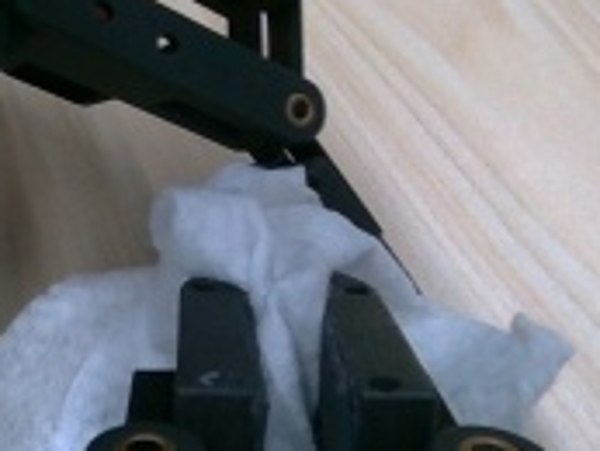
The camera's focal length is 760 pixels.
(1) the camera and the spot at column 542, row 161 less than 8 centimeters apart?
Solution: no
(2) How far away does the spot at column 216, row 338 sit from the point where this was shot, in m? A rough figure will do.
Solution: 0.07 meters
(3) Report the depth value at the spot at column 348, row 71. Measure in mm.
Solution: 193 millimeters
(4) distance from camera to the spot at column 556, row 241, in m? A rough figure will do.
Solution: 0.17 meters
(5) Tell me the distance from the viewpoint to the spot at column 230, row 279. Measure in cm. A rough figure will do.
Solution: 8 centimeters
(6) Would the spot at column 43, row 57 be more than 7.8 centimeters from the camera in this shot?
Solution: yes
